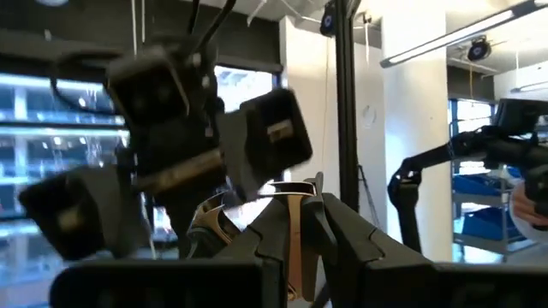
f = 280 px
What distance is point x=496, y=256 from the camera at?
3.21 meters
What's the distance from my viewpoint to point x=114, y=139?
2.91 meters
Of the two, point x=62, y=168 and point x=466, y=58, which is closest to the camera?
point x=62, y=168
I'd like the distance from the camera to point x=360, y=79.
3.51 meters
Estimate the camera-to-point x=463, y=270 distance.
0.03 meters
